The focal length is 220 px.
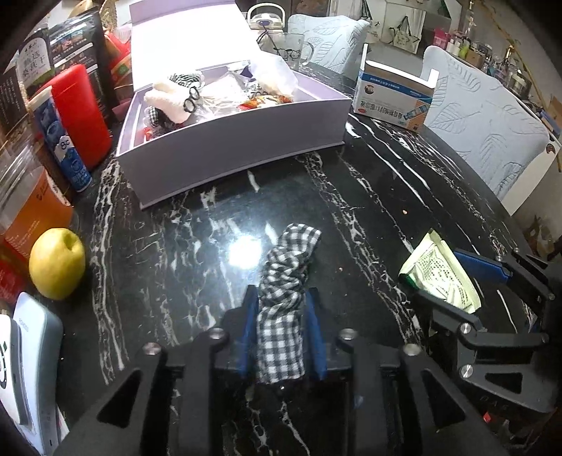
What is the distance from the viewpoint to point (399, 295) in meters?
0.130

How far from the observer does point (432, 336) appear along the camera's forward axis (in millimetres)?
112

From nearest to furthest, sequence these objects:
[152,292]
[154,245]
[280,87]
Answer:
[152,292], [154,245], [280,87]

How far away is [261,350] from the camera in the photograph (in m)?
0.097

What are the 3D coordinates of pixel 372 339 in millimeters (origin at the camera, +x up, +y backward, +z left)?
(-64, -114, -57)

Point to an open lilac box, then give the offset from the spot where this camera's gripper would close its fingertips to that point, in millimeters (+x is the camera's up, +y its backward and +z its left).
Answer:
(232, 140), offset (114, -30, 39)

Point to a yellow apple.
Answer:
[57,263]

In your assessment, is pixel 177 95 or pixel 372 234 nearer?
pixel 372 234

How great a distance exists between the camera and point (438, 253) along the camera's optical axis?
137 mm

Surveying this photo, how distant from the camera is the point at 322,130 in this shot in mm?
196

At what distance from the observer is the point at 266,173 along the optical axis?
0.190 m

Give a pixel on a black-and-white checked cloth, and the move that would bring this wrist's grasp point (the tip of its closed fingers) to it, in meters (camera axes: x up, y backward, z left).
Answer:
(285, 290), offset (0.008, 0.026, -0.003)

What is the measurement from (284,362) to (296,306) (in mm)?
30

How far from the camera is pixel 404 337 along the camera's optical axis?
0.372ft

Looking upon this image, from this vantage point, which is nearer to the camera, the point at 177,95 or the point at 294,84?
the point at 177,95

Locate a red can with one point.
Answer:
(83, 113)

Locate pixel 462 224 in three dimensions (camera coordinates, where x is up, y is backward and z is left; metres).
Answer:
(0.014, -0.170, -0.197)

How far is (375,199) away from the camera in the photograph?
0.179m

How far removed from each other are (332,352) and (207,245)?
11.1cm

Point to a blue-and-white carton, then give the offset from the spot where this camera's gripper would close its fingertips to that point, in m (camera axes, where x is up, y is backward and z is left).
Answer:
(393, 94), offset (0.245, -0.103, -0.168)

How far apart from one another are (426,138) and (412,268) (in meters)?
0.275

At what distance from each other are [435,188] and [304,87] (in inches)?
8.12
